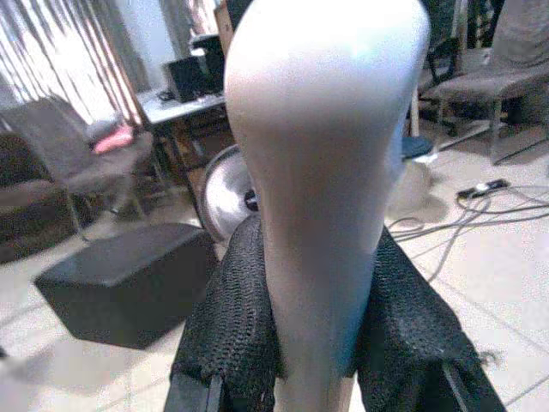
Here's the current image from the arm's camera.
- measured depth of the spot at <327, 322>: 6 cm
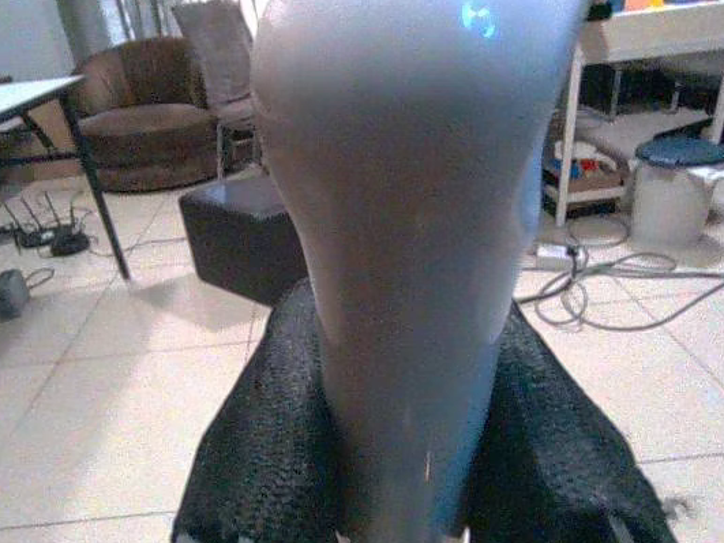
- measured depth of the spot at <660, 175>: 155 cm
